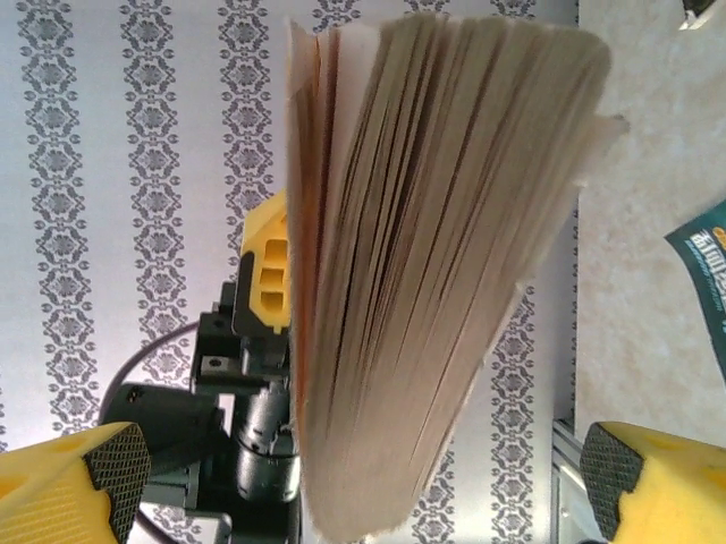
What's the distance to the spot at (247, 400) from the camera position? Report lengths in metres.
0.241 metres

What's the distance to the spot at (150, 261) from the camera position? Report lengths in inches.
25.6 inches

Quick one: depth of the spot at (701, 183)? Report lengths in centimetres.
42.3 centimetres

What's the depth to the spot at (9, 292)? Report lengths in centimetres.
63.6 centimetres

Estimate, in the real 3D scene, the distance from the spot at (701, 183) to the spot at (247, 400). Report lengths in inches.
17.9 inches

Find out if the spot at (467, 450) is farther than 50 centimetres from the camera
yes

